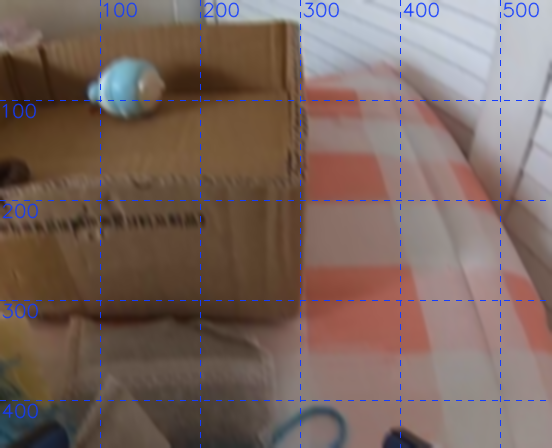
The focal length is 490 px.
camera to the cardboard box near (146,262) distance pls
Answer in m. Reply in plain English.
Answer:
It's 0.186 metres away.
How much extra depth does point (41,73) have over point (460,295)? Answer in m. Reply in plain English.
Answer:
About 0.142 metres.
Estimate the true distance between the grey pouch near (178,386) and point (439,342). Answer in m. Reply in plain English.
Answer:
Roughly 0.115 metres.
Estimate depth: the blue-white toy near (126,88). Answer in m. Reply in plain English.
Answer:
Around 0.325 metres.
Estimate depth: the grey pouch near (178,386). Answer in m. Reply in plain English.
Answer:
Approximately 0.174 metres.
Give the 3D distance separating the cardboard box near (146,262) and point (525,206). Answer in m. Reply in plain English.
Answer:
Approximately 0.265 metres.
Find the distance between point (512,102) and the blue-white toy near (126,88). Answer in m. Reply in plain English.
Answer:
About 0.265 metres apart.
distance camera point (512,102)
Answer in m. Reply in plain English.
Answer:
The depth is 0.300 metres.
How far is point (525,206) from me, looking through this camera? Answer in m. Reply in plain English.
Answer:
About 0.316 metres.
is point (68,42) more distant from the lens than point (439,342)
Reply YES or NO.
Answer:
YES
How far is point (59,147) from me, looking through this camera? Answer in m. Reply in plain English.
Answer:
0.323 metres.
